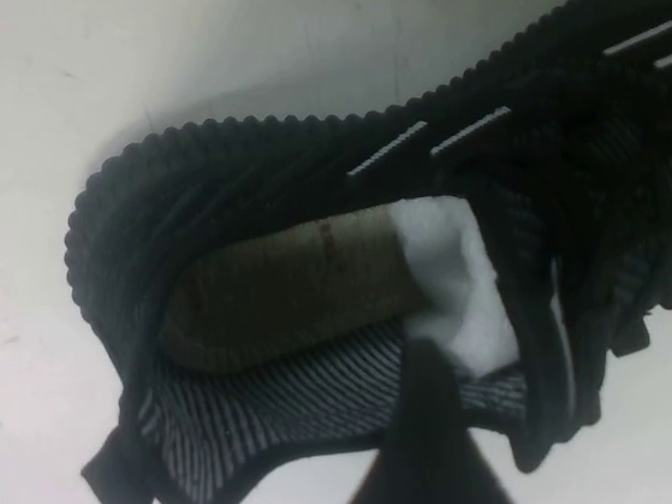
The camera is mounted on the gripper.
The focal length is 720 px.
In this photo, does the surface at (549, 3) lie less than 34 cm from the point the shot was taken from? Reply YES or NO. YES
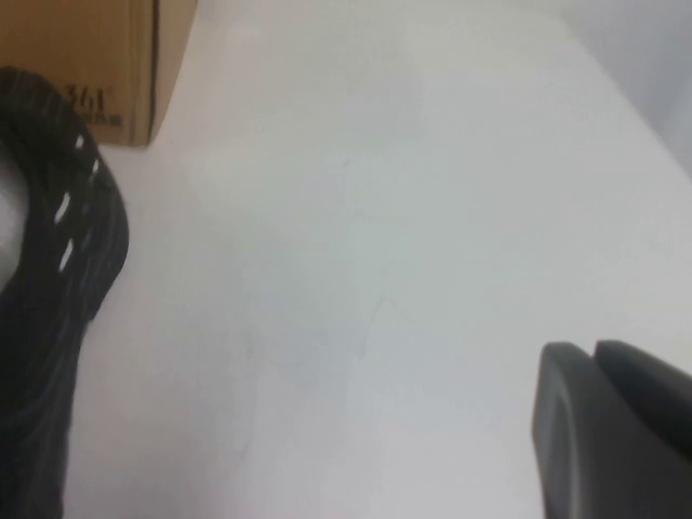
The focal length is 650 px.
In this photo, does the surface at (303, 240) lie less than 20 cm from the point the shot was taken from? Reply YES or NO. NO
